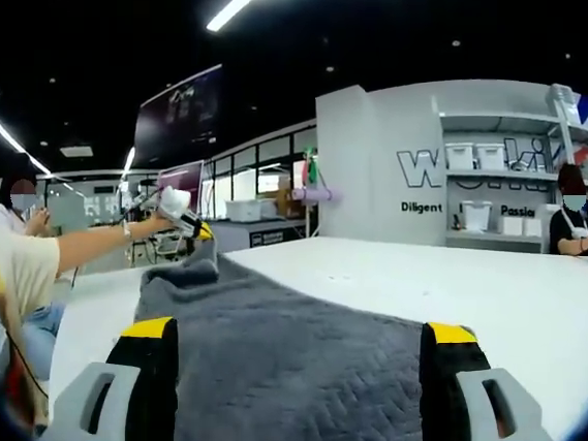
From this vantage point, how far off is the towel located at [294, 339]? (in centimetres) Format: JSON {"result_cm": 24.8}
From this vantage point, how far off is pixel [309, 283]? (in centimetres) Format: JSON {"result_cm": 48.0}
From this vantage point, how far off is pixel [392, 400]? (in centimetres) Format: JSON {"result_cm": 12.9}
From this vantage point, how far off is pixel [257, 208]? (in centimetres) Format: JSON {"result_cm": 251.9}
From this vantage point, how far off is pixel [323, 407]? (in centimetres) Format: JSON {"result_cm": 13.4}
From this vantage point, how far off is pixel [268, 197]? (in centimetres) Format: JSON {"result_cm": 312.9}
what's the real distance pixel [257, 208] to the towel located at [294, 339]
(in centimetres) Format: JSON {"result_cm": 232.8}
